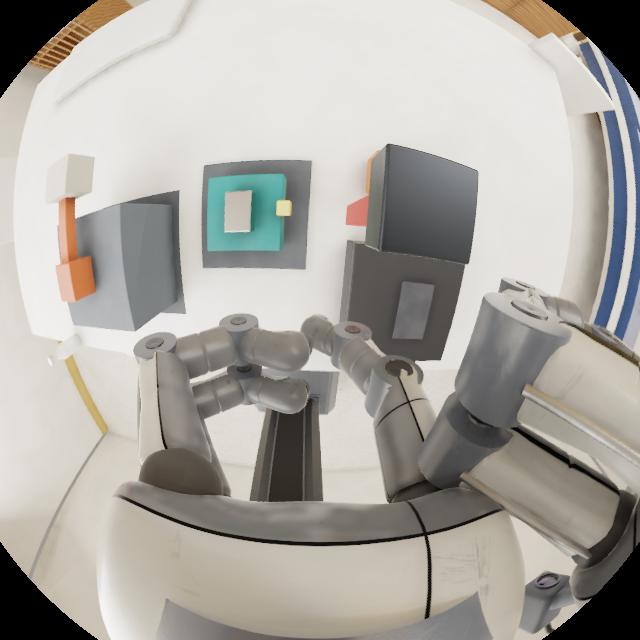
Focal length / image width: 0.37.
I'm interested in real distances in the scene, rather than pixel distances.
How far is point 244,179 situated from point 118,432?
304.0cm

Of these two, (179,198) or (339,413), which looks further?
(339,413)

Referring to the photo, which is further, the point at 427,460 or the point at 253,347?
the point at 253,347

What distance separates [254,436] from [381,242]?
1.94 m

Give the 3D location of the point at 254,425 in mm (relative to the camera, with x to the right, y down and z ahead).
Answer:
(-504, 811, 1633)

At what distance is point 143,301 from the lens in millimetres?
312

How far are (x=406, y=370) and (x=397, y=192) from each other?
0.09m

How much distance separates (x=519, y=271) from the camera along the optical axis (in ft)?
1.41

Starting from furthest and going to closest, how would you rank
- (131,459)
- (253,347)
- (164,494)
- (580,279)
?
1. (131,459)
2. (580,279)
3. (253,347)
4. (164,494)

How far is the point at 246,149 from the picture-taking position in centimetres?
32.6

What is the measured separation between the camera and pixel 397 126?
31.3 centimetres

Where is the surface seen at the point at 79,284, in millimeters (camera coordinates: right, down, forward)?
(-361, -53, 216)

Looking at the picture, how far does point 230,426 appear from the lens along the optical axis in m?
1.64

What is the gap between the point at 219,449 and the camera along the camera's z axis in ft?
5.81

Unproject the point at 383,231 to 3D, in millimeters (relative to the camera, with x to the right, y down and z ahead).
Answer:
(32, -45, 110)

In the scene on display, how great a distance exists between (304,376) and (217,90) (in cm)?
114.3

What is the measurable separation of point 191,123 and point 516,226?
73.4 centimetres

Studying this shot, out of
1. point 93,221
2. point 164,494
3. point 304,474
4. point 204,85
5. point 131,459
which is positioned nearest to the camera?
point 164,494

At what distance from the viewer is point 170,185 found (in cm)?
33.7

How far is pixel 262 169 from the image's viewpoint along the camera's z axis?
0.34 meters

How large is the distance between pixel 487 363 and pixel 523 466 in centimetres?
2.4

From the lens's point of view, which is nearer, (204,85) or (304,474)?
(204,85)

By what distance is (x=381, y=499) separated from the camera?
5.288 ft
